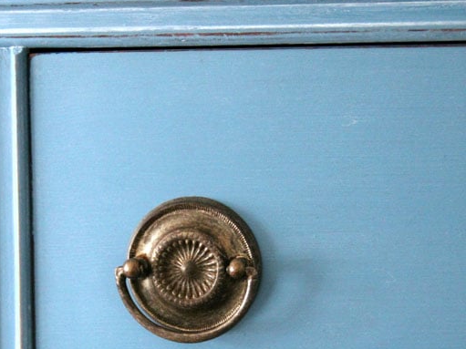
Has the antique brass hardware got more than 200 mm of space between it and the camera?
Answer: Yes
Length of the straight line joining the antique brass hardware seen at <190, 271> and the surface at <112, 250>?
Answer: 31 mm
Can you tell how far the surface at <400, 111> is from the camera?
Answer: 327 mm
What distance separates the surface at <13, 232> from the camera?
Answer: 349 mm
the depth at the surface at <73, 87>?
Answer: 339 mm
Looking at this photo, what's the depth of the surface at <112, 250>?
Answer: 343 mm
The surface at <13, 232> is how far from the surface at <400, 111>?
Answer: 143 mm
